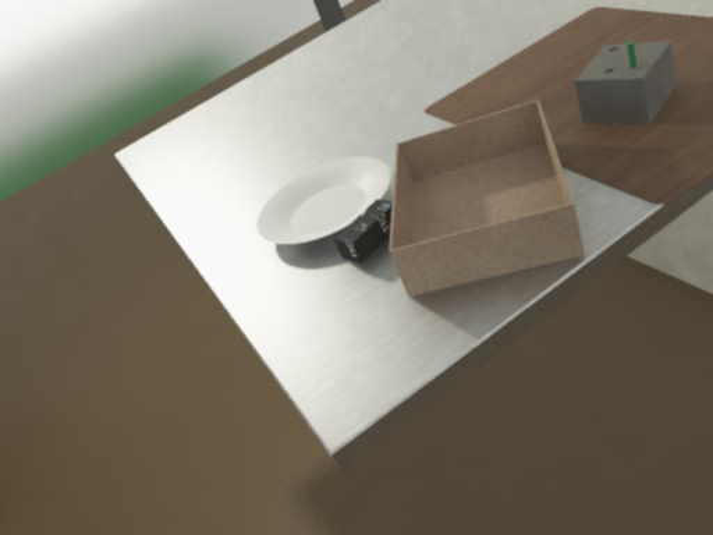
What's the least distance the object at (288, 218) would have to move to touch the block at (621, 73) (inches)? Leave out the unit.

9

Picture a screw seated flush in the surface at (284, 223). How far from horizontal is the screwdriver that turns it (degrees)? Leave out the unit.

68

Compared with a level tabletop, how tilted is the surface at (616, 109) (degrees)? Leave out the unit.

90

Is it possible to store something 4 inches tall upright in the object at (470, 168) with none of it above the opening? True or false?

False

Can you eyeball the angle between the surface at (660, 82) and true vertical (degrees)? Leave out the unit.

0

